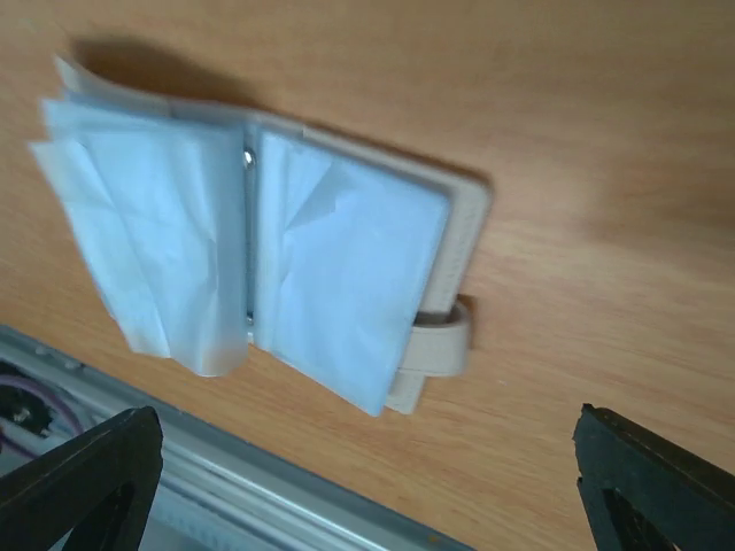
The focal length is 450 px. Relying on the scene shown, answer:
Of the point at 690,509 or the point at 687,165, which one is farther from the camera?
the point at 687,165

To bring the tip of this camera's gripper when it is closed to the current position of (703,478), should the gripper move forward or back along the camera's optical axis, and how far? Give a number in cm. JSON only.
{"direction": "back", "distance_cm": 3.2}

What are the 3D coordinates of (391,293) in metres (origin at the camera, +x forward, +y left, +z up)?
(0.145, -0.009, -0.007)

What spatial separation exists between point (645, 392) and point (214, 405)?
0.679ft

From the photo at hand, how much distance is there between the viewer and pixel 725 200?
103mm

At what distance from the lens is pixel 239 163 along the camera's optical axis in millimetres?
147

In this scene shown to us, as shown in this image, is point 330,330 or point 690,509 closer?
point 690,509

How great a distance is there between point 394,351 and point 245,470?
177mm

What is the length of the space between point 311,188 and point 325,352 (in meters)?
0.065

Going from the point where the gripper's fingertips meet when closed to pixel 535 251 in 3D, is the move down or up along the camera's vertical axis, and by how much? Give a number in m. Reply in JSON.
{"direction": "up", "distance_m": 0.040}

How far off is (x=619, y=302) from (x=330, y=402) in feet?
0.419

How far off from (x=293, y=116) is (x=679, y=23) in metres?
0.097

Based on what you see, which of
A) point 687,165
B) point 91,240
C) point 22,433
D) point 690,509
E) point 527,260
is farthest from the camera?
point 22,433

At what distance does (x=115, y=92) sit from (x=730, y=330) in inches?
7.49

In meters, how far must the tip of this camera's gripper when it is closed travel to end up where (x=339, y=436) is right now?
0.129

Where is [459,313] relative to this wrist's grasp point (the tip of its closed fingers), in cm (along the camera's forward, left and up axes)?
(5.0, -3.0, 2.0)

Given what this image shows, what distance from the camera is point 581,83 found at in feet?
0.337

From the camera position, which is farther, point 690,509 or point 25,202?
point 25,202

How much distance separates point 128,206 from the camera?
150mm

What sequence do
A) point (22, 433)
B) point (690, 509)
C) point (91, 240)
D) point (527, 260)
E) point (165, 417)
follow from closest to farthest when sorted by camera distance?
point (690, 509)
point (527, 260)
point (91, 240)
point (165, 417)
point (22, 433)

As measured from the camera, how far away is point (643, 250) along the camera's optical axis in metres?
0.116

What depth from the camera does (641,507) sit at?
0.073m

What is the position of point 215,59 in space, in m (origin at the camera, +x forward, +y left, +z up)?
(0.137, 0.046, 0.065)

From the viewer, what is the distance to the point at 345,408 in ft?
0.664

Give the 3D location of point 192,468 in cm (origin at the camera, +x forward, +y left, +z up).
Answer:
(30.4, 11.7, -13.4)

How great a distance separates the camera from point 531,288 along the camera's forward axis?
13.5 centimetres

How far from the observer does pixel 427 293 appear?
0.147m
